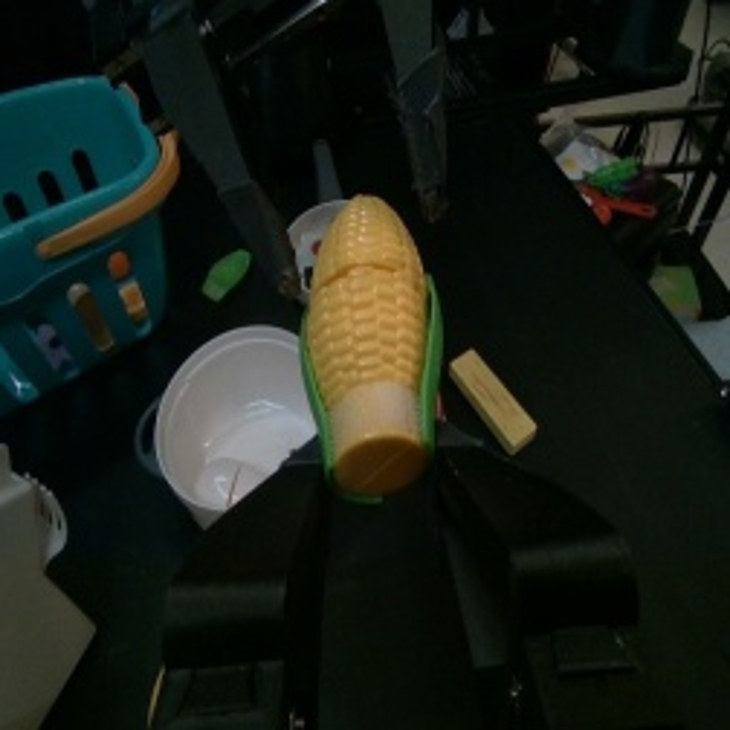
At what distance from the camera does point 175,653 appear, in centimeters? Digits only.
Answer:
6.9
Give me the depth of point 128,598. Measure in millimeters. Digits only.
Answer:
290
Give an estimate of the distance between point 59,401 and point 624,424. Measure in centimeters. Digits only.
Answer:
45.8
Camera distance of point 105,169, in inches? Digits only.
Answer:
17.2
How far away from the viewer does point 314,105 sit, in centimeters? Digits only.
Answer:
54.4
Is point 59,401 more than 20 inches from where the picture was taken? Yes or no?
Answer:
No.
